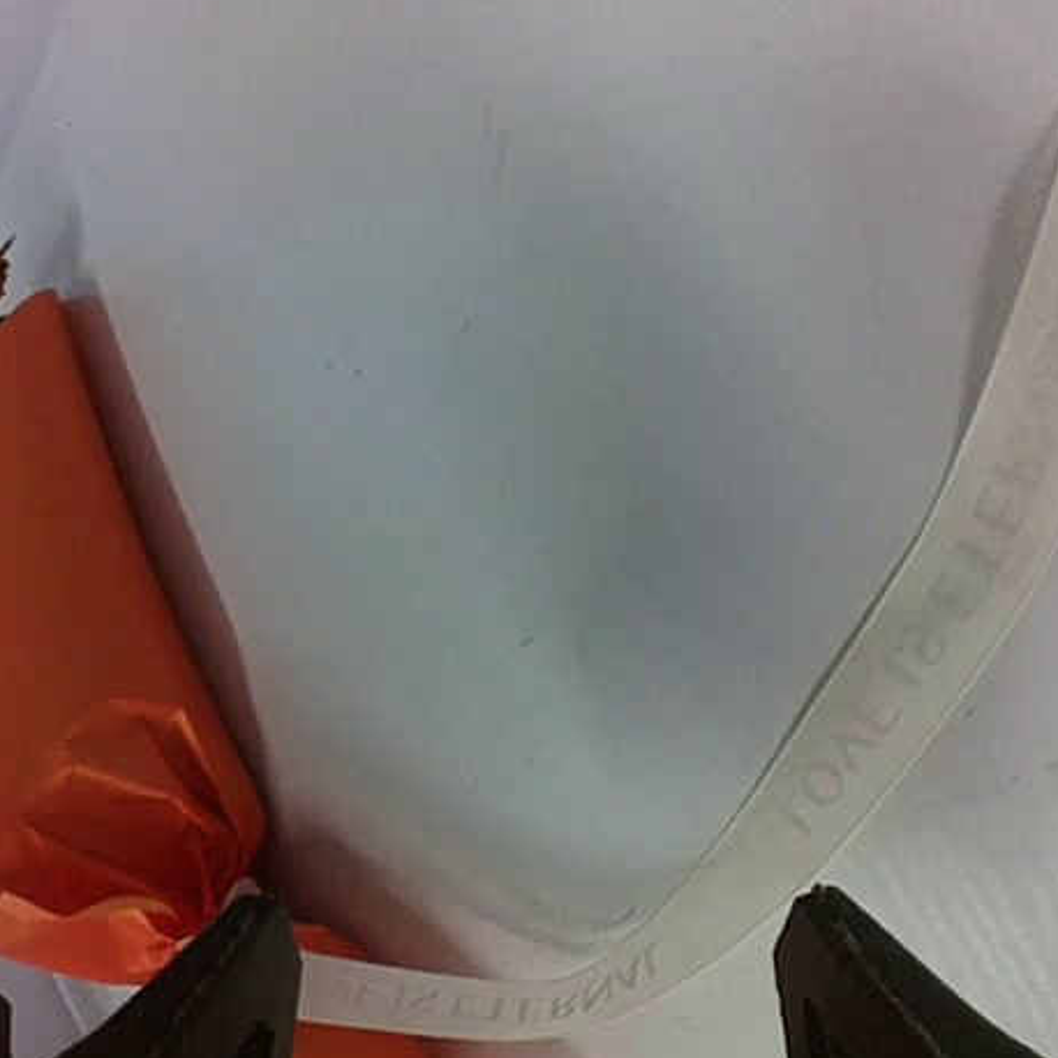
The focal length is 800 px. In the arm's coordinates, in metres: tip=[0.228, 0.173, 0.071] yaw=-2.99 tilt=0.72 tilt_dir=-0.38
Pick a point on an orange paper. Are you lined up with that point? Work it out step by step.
Orange paper: pixel (56, 738)
Where the gripper would land if lowered straight down: (775, 746)
Gap right in the picture ≈ -0.201 m
Gap up in the picture ≈ -0.028 m
Picture right, in the arm's axes = (cos(yaw), sin(yaw)) = (cos(-2.99), sin(-2.99)) = (-0.989, -0.151)
Picture up, in the arm's axes = (-sin(yaw), cos(yaw)) = (0.151, -0.989)
Move = gap right × picture right + gap up × picture up = -0.201 × (-0.989, -0.151) + (-0.028) × (0.151, -0.989) = (0.195, 0.058) m
New position = tip + move = (0.228, 0.173) + (0.195, 0.058) = (0.423, 0.231) m
Length of the move = √(0.195² + 0.058²) = 0.203 m
Lined up (within 0.02 m)? 0.203 ≥ 0.02, so no
